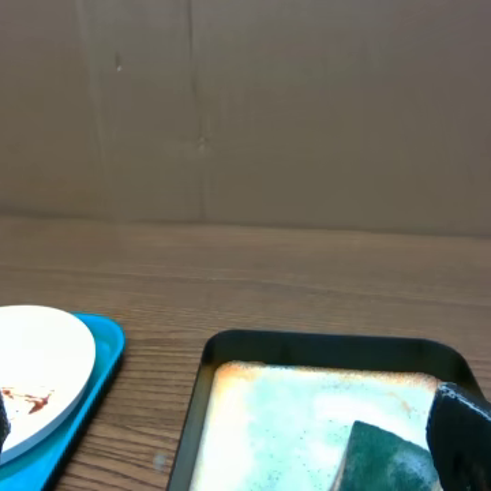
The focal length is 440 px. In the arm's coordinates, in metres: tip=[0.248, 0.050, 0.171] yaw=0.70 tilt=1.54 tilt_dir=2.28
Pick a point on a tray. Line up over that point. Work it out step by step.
Tray: at (32, 471)
Going straight down, the gripper lands: below the image
Error right in the image ≈ -0.130 m
Error up in the image ≈ 0.122 m
Image right, in the arm's axes = (cos(yaw), sin(yaw)) = (cos(0.70), sin(0.70)) = (0.765, 0.644)
Image up, in the arm's axes = (-sin(yaw), cos(yaw)) = (-0.644, 0.765)
Move = error right · image right + error up · image up = -0.130 · (0.765, 0.644) + 0.122 · (-0.644, 0.765) = (-0.178, 0.010) m
New position = tip + move = (0.248, 0.050) + (-0.178, 0.010) = (0.070, 0.060) m
Length of the move = √((-0.178)² + 0.010²) = 0.178 m
Lined up before the move (within 0.02 m)? 0.178 ≥ 0.02, so no
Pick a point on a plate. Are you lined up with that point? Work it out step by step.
Plate: at (19, 345)
Going straight down, the gripper lands: below the image
Error right in the image ≈ -0.194 m
Error up in the image ≈ 0.257 m
Image right, in the arm's axes = (cos(yaw), sin(yaw)) = (cos(0.70), sin(0.70)) = (0.765, 0.644)
Image up, in the arm's axes = (-sin(yaw), cos(yaw)) = (-0.644, 0.765)
Move = error right · image right + error up · image up = -0.194 · (0.765, 0.644) + 0.257 · (-0.644, 0.765) = (-0.314, 0.072) m
New position = tip + move = (0.248, 0.050) + (-0.314, 0.072) = (-0.066, 0.122) m
Length of the move = √((-0.314)² + 0.072²) = 0.322 m
Lined up (within 0.02 m)? 0.322 ≥ 0.02, so no
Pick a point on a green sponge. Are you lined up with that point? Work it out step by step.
Green sponge: at (386, 464)
Going straight down, the gripper lands: below the image
Error right in the image ≈ 0.090 m
Error up in the image ≈ 0.099 m
Image right, in the arm's axes = (cos(yaw), sin(yaw)) = (cos(0.70), sin(0.70)) = (0.765, 0.644)
Image up, in the arm's axes = (-sin(yaw), cos(yaw)) = (-0.644, 0.765)
Move = error right · image right + error up · image up = 0.090 · (0.765, 0.644) + 0.099 · (-0.644, 0.765) = (0.005, 0.134) m
New position = tip + move = (0.248, 0.050) + (0.005, 0.134) = (0.253, 0.184) m
Length of the move = √(0.005² + 0.134²) = 0.134 m
Lined up (within 0.02 m)? 0.134 ≥ 0.02, so no
